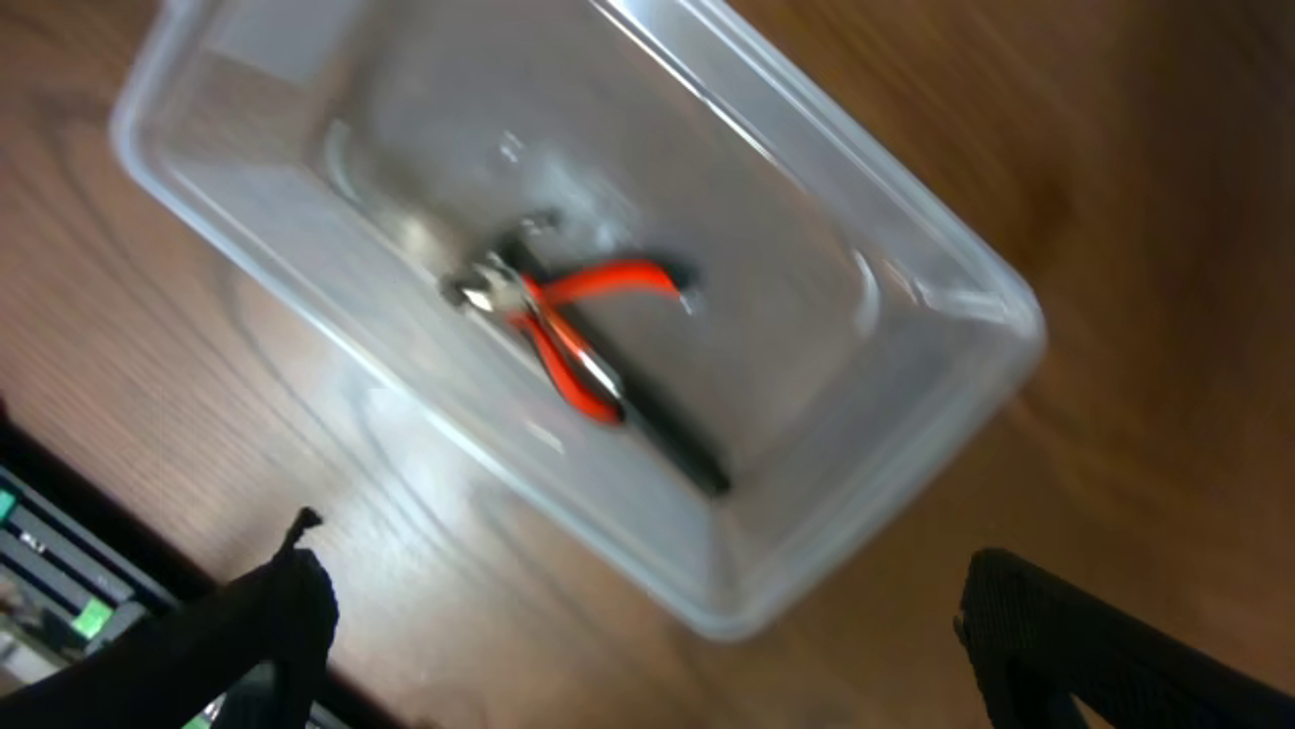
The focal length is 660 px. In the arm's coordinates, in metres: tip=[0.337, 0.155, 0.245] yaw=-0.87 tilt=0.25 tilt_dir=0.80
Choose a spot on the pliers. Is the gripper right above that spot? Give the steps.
Pliers: at (500, 290)
Spot straight below the gripper: (656, 340)
Offset right in the picture ≈ -0.082 m
Offset up in the picture ≈ 0.025 m
Picture right, in the arm's axes = (cos(yaw), sin(yaw)) = (cos(-0.87), sin(-0.87)) = (0.645, -0.764)
Picture up, in the arm's axes = (-sin(yaw), cos(yaw)) = (0.764, 0.645)
Move = offset right × picture right + offset up × picture up = -0.082 × (0.645, -0.764) + 0.025 × (0.764, 0.645) = (-0.034, 0.079) m
Goal = tip + move = (0.337, 0.155) + (-0.034, 0.079) = (0.303, 0.234) m
Length of the move = √((-0.034)² + 0.079²) = 0.086 m
Lined up (within 0.02 m)? 0.086 ≥ 0.02, so no
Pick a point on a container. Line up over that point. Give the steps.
Container: at (349, 130)
Spot straight below the gripper: (656, 340)
Offset right in the picture ≈ -0.158 m
Offset up in the picture ≈ 0.106 m
Picture right, in the arm's axes = (cos(yaw), sin(yaw)) = (cos(-0.87), sin(-0.87)) = (0.645, -0.764)
Picture up, in the arm's axes = (-sin(yaw), cos(yaw)) = (0.764, 0.645)
Move = offset right × picture right + offset up × picture up = -0.158 × (0.645, -0.764) + 0.106 × (0.764, 0.645) = (-0.021, 0.189) m
Goal = tip + move = (0.337, 0.155) + (-0.021, 0.189) = (0.316, 0.344) m
Length of the move = √((-0.021)² + 0.189²) = 0.190 m
Lined up before the move (within 0.02 m)? 0.190 ≥ 0.02, so no
